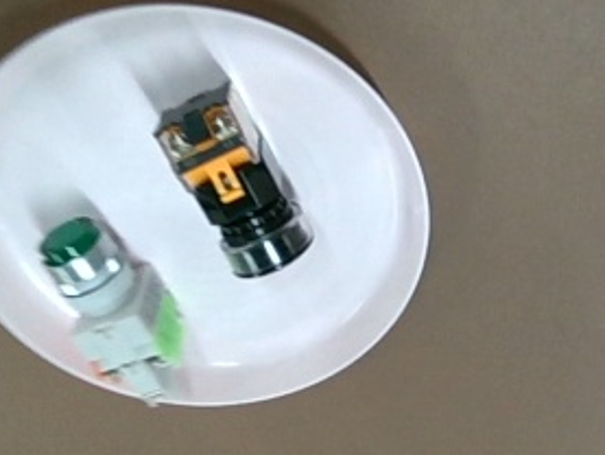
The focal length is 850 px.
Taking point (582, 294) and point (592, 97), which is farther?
point (582, 294)

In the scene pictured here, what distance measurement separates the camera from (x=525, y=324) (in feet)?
1.273

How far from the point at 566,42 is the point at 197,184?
0.148m

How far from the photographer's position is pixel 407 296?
1.172ft

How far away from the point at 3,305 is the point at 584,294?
9.88 inches

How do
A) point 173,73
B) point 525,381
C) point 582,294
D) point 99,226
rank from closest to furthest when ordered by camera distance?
point 173,73 → point 99,226 → point 582,294 → point 525,381

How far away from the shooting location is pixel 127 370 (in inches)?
14.00

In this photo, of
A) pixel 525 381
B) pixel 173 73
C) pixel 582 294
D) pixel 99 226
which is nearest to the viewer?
pixel 173 73

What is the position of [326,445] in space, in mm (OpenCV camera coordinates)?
(13, 111, 429)

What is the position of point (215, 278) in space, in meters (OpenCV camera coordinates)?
(-0.036, 0.022, 0.372)

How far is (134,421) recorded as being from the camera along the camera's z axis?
1.376 feet

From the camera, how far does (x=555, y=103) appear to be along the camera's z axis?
0.328m

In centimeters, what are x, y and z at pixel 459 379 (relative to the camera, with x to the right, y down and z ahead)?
(7.7, 7.4, 40.6)

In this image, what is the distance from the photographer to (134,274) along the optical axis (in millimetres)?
356

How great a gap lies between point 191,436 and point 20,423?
7.9 cm

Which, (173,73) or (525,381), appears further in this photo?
(525,381)

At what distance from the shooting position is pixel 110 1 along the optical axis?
1.018ft

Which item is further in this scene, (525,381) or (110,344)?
(525,381)

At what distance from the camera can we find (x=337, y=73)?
0.310 metres

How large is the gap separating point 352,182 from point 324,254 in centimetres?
3.7

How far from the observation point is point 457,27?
313 mm

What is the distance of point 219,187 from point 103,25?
66mm

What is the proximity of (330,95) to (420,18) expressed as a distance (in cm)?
4.3
